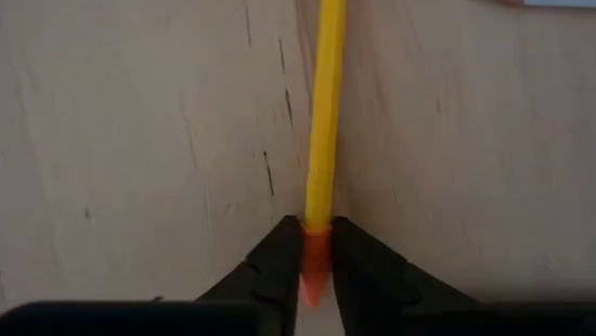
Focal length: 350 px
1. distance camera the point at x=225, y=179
0.100 m
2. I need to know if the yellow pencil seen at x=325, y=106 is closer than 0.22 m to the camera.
yes
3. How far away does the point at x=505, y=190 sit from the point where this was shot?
0.102 m
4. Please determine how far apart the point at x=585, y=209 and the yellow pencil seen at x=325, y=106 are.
0.082 m
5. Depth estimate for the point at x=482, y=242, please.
0.103 m
